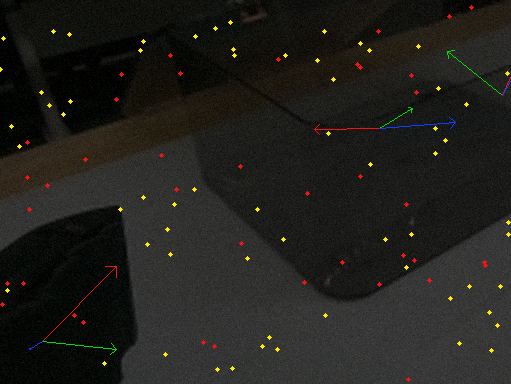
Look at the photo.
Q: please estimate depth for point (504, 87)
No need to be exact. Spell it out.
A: Two hundred sixty-seven millimetres.
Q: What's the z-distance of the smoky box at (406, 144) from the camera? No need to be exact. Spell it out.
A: Two hundred fifty-one millimetres.
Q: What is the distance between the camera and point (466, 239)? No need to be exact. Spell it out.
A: Three hundred eleven millimetres.
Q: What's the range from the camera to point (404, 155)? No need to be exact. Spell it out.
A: Two hundred fifty-two millimetres.
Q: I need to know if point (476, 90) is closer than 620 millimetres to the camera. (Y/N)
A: Y.
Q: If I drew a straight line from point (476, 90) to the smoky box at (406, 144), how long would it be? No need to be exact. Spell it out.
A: Forty-five millimetres.
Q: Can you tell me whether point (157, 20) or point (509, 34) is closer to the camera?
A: Point (509, 34).
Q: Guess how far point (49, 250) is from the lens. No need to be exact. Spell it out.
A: Seventy-nine millimetres.
